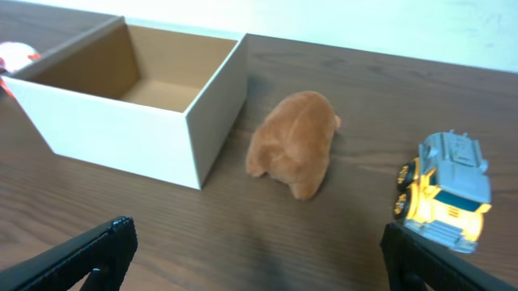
Scanning the camera image from right to left, does the truck show up earlier than the gripper?
yes
Would pushing the truck toward the gripper mean moving it leftward in the camera's view?
yes
